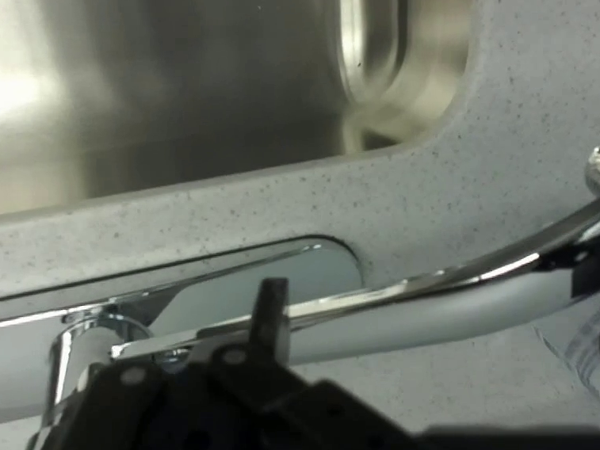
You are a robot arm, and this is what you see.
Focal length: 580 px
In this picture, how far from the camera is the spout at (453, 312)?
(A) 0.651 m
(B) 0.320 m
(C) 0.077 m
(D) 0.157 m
D

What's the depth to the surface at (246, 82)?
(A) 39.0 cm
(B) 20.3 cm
A

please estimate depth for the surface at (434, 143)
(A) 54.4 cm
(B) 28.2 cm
B

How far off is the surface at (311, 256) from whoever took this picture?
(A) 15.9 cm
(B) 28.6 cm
B

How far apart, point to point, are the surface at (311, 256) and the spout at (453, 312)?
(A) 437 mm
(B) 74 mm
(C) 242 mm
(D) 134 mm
D

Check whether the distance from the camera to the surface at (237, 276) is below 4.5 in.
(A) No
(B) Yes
A

